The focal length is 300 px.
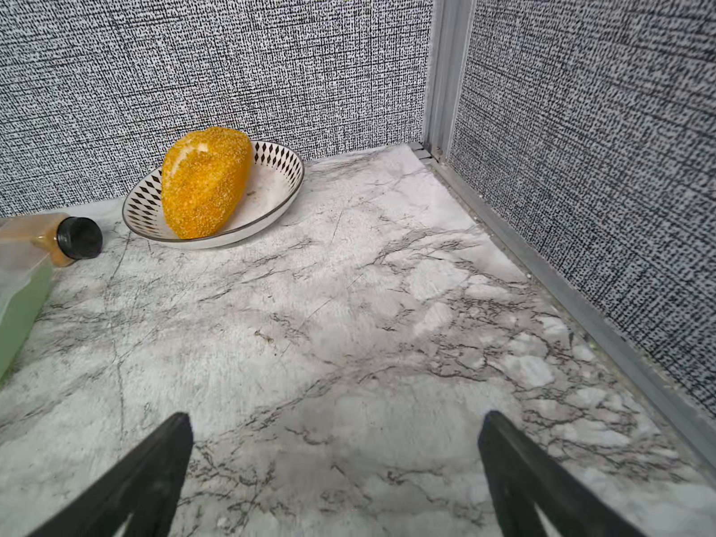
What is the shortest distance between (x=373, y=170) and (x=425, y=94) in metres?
0.128

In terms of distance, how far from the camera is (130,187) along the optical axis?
1.341 ft

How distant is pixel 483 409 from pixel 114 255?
0.385 metres

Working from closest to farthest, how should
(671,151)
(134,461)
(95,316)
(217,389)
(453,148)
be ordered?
1. (134,461)
2. (217,389)
3. (671,151)
4. (95,316)
5. (453,148)

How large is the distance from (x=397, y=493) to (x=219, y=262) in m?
0.244

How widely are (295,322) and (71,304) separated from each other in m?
0.228

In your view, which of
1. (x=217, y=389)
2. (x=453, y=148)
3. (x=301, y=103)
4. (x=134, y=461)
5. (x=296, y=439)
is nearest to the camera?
(x=134, y=461)

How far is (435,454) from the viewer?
0.184 meters

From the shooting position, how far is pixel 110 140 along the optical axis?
1.221 feet

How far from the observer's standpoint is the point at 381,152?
1.490ft

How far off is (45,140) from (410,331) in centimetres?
50.1

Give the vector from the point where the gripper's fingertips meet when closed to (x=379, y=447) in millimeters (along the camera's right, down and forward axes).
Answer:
(19, 53, 91)

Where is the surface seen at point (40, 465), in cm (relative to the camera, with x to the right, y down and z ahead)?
(-20.6, 11.9, 18.2)

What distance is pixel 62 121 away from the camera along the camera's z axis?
1.143ft

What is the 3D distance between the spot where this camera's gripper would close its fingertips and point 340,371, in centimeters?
12.7

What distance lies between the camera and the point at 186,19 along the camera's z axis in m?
0.323

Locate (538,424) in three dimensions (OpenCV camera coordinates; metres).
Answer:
(0.110, 0.089, 0.195)

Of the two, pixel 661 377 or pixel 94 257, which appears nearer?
pixel 661 377

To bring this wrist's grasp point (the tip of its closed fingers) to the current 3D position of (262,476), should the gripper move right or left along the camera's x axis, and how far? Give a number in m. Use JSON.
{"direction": "left", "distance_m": 0.051}

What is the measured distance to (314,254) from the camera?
30.3 centimetres

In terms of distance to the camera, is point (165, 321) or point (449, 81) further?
point (449, 81)

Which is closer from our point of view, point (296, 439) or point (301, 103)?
point (296, 439)

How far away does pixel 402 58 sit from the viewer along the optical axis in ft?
1.308

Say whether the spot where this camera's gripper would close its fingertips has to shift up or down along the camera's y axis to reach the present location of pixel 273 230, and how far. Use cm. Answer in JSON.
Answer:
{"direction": "up", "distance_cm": 8.9}

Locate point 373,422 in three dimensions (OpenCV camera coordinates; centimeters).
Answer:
(0.9, 9.2, 19.7)

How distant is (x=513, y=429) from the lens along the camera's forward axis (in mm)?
90

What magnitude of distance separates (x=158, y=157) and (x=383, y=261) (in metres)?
0.348
